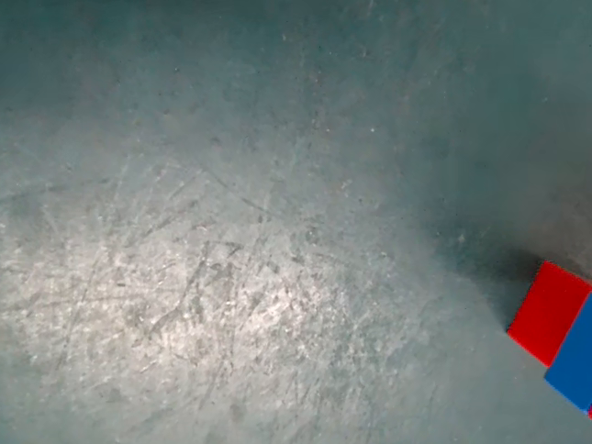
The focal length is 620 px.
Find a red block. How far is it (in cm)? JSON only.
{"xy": [553, 301], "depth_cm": 22.3}
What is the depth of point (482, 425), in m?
0.25
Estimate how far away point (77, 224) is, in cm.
18.5
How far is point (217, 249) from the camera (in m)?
0.20
